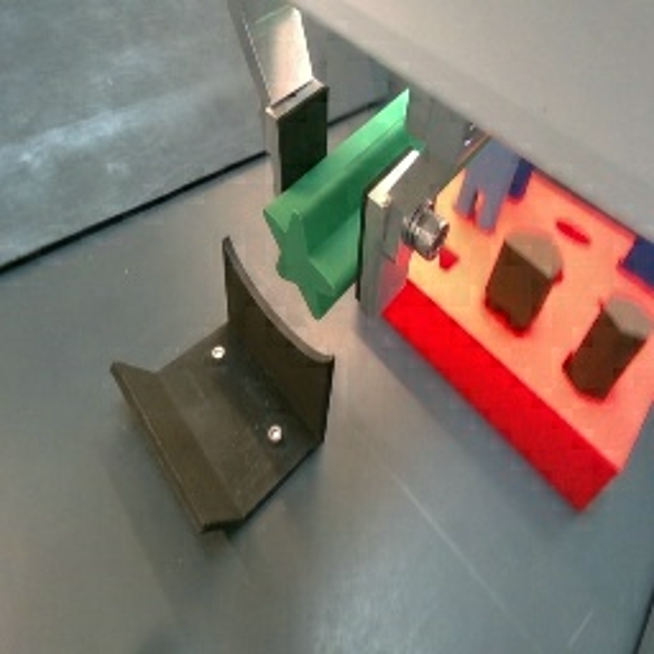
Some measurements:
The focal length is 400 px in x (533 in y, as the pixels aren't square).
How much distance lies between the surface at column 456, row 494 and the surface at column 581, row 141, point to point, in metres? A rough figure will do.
About 0.27 meters

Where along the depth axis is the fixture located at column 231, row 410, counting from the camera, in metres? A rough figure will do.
About 0.31 meters

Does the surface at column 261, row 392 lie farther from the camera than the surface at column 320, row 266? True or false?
True

